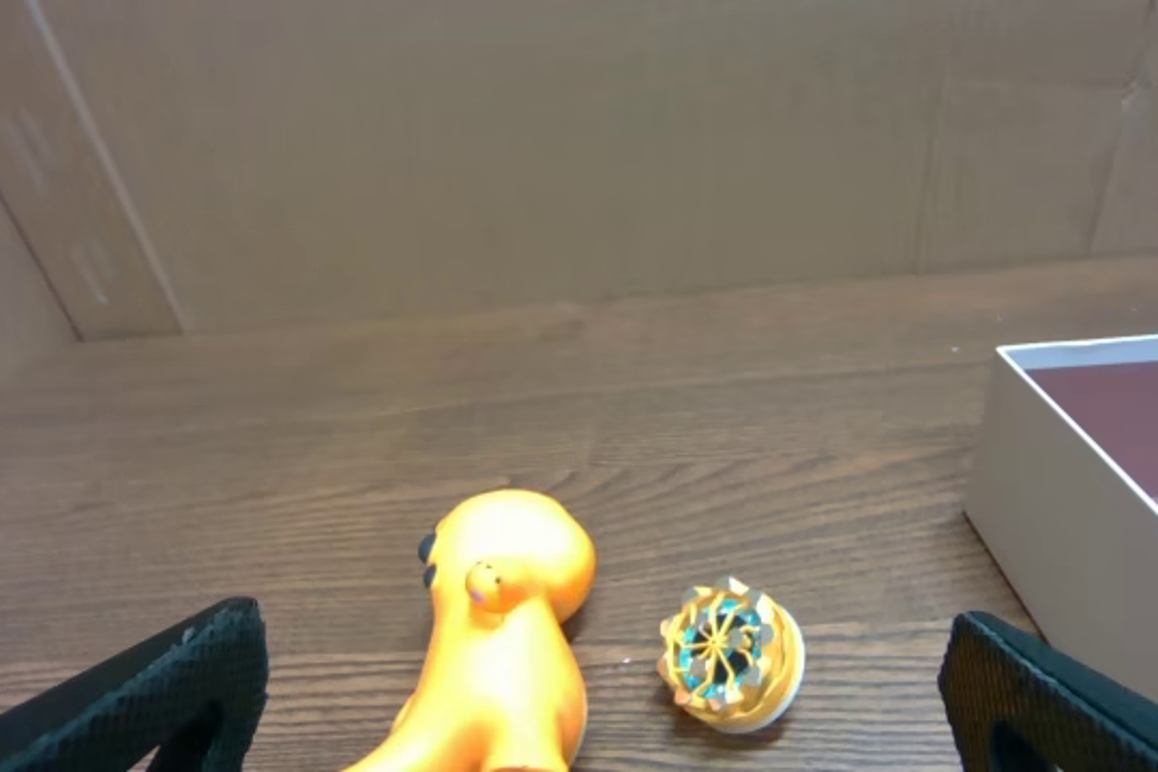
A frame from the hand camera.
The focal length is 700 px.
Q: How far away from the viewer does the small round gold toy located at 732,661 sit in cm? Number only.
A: 24.6
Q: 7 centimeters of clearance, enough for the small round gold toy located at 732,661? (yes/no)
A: Yes.
